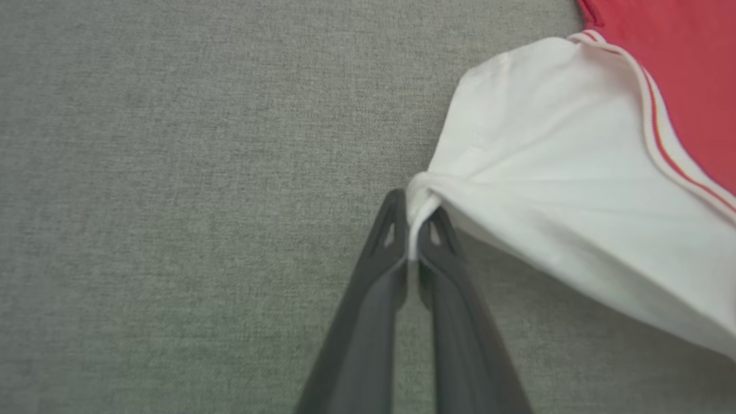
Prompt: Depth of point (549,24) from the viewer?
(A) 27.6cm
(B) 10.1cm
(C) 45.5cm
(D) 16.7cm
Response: D

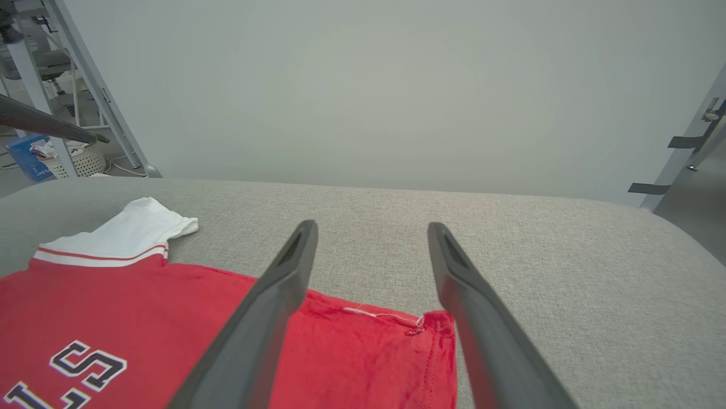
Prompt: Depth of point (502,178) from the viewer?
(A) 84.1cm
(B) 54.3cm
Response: B

